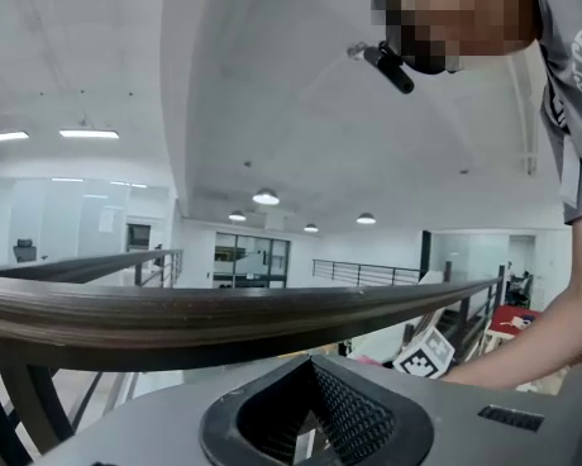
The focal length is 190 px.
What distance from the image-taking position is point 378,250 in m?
6.800

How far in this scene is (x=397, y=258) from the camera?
6.103 metres

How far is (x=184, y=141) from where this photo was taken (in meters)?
1.946

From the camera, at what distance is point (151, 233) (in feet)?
22.191

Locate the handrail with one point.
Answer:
(187, 314)

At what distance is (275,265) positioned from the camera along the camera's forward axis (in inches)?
371.17

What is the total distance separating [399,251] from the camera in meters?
6.122

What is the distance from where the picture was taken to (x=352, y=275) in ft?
24.952

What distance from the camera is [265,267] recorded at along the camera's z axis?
9188 millimetres
